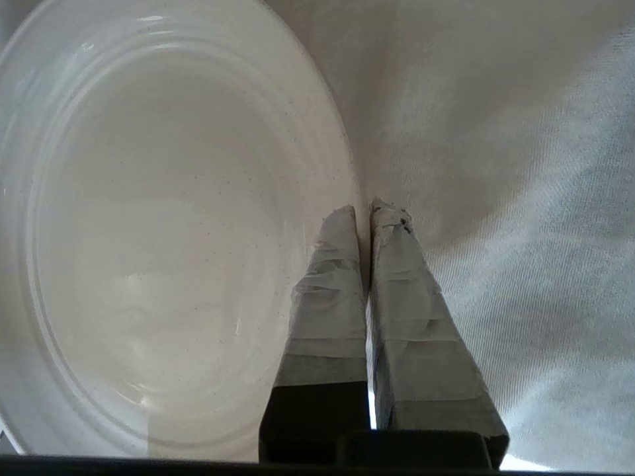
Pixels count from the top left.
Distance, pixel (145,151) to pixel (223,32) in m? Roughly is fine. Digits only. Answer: 0.06
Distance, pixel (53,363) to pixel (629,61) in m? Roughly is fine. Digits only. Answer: 0.25
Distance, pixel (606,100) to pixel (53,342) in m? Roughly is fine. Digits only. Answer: 0.24
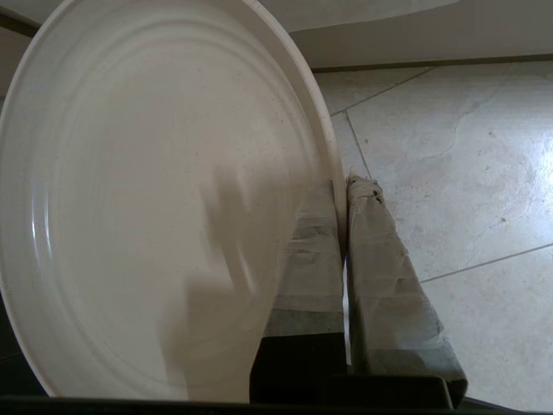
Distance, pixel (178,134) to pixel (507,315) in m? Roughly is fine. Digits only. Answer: 0.58
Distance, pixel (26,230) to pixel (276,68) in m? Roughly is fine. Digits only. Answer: 0.16
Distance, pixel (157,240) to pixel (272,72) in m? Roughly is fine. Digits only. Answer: 0.10
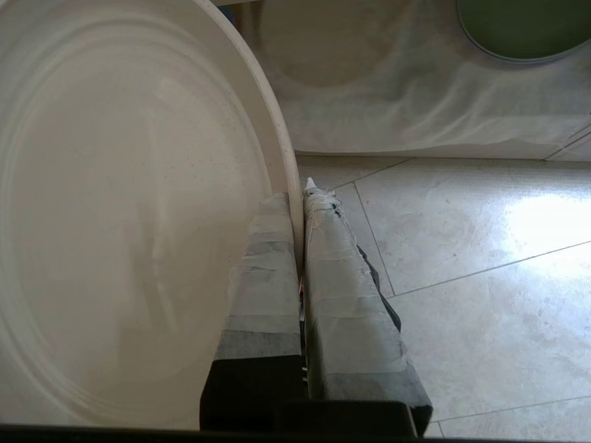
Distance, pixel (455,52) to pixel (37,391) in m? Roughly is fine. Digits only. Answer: 0.63
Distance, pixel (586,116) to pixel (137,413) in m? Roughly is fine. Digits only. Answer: 0.70
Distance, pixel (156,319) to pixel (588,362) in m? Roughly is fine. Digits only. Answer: 1.09
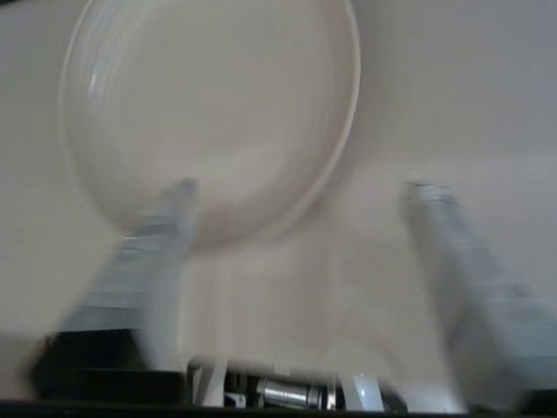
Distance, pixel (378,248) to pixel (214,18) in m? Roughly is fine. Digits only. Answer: 0.18
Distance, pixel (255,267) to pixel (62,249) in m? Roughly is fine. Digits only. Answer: 0.16
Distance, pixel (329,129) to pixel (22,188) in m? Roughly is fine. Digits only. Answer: 0.25
